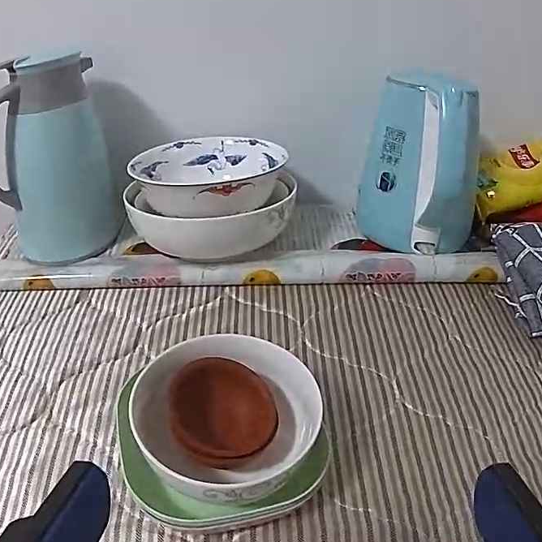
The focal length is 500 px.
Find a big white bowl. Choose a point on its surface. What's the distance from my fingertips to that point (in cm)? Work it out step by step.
Where the fingertips would meet: pixel (291, 462), depth ≈ 13.1 cm
Big white bowl: pixel (180, 165), depth ≈ 59.5 cm
Forward = object depth − fingertip depth = 59.5 − 13.1 = 46.4 cm
Right of the fingertips ≈ -14.1 cm
Down from the fingertips ≈ -24.6 cm
Straight-line distance = √(forward² + right² + down²) = √(46.4² + (-14.1)² + (-24.6)²) = 54.4 cm
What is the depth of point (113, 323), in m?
0.480
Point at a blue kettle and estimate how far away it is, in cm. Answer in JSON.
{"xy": [419, 172], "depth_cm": 50.9}
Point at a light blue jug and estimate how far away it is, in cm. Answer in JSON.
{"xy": [58, 191], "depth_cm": 49.6}
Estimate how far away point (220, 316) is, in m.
0.493
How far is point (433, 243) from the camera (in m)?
0.549
